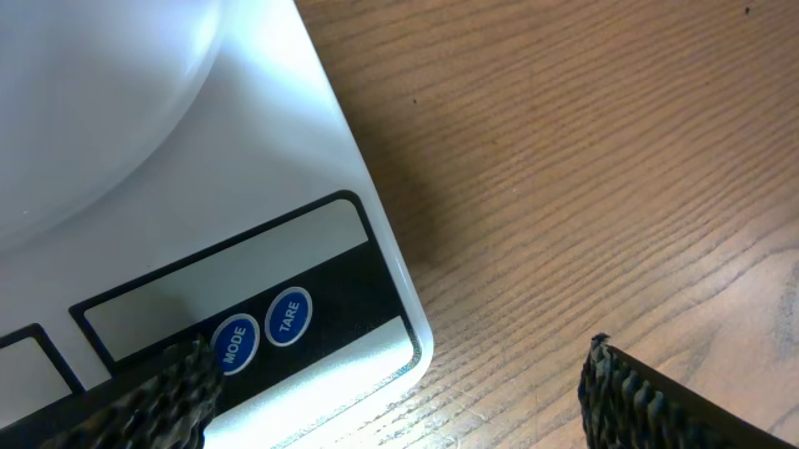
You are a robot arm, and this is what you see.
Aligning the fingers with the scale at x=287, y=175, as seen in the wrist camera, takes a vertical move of 1.5in up.
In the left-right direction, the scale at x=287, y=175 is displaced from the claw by 1.1in to the left.
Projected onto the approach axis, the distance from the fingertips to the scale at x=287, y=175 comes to 1.0in.
